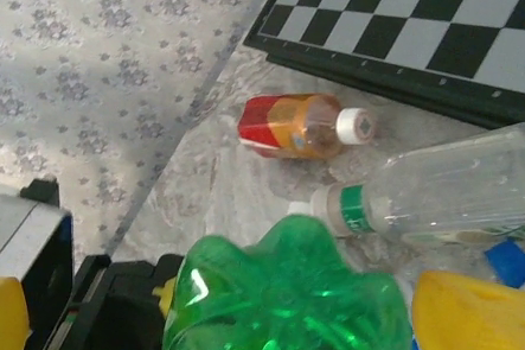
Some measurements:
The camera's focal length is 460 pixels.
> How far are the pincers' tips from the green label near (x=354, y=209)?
0.256 m
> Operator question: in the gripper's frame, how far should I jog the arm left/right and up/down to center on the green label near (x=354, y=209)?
right by 0.099 m, down by 0.125 m
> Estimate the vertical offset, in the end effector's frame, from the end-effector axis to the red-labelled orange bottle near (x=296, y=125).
down by 0.102 m
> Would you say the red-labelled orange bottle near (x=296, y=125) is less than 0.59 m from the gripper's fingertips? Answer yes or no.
yes
